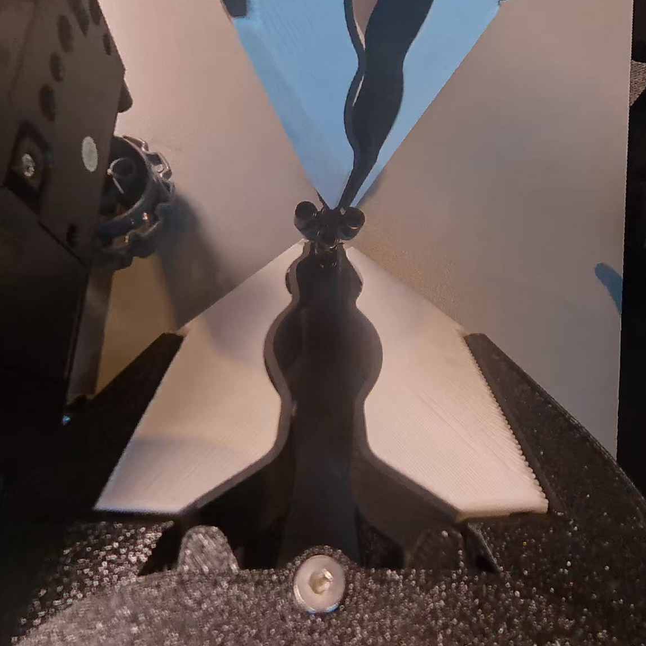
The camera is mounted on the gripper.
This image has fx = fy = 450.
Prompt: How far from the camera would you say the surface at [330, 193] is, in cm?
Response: 13.0

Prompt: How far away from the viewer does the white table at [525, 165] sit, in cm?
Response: 17.3

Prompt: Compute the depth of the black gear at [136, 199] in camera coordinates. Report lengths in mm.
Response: 140

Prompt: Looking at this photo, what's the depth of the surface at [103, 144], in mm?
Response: 105

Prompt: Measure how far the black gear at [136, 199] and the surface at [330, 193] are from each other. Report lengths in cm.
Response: 6.1

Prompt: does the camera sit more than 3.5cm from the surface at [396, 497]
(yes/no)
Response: yes

